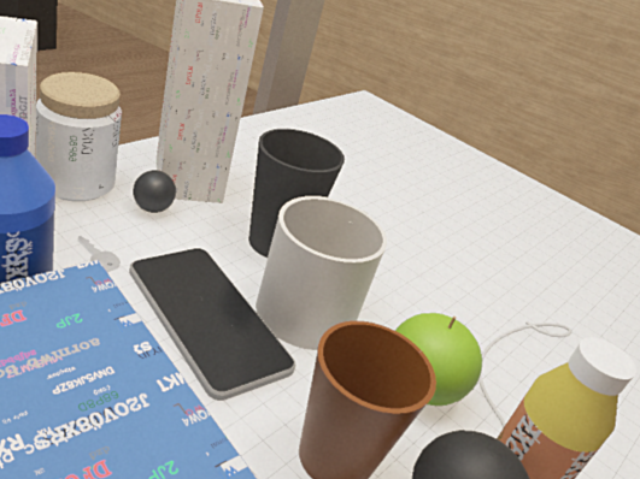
**Question:** How far away from the viewer does the jar at (78,134) sit? Round it.
**Answer:** The image puts the jar at (78,134) at a depth of 51 cm.

**Question:** Compute the depth of the ball at (154,191) in camera coordinates. Round it.
**Answer:** The ball at (154,191) lies at roughly 55 cm from the camera.

**Question:** Quick one: depth of pixel (181,145)? Round it.
**Answer:** Relative to the camera, pixel (181,145) sits at a depth of 56 cm.

